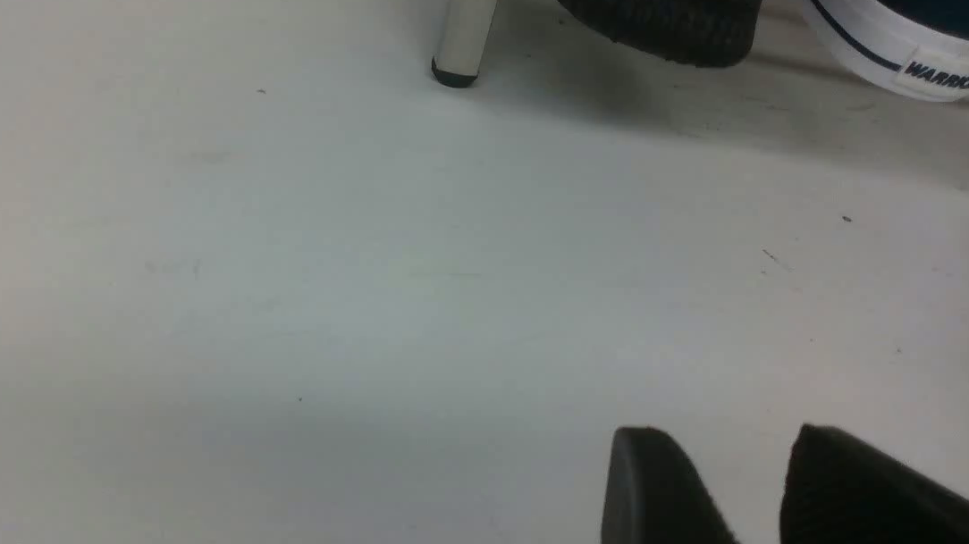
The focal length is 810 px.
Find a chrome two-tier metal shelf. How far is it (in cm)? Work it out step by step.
Location: (467, 21)
Endpoints: (445, 14), (490, 26)
Size in pixels = √((490 - 445)² + (26 - 14)²) = 47 px
Actual size ≈ 2.1 cm
Distance = focal length × actual size / size in pixels = 810 × 2.1 / 47 = 36.2 cm
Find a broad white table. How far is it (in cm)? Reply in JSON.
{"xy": [248, 315], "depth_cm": 26.8}
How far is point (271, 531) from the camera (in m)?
0.219
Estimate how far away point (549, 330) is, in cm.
29.3
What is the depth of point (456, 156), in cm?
35.3
